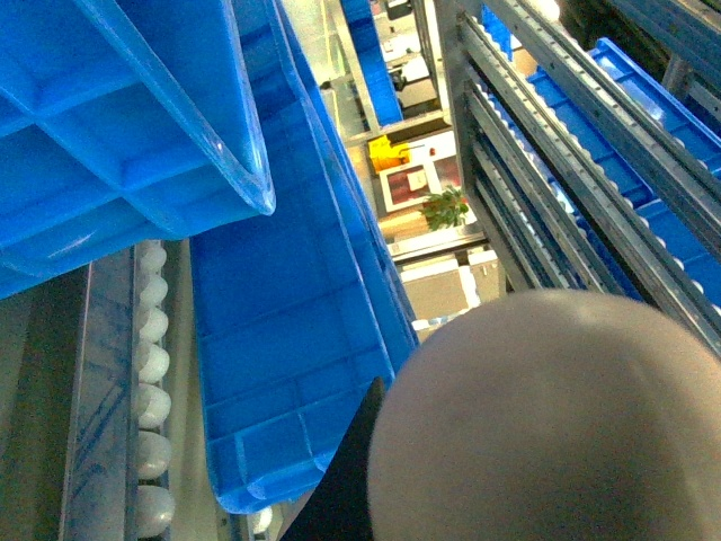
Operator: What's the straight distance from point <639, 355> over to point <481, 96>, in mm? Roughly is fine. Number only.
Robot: 1078
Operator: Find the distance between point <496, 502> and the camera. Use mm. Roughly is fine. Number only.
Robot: 66
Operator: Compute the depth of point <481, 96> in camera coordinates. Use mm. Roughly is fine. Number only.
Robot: 1031
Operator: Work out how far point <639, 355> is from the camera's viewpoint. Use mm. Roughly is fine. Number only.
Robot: 69
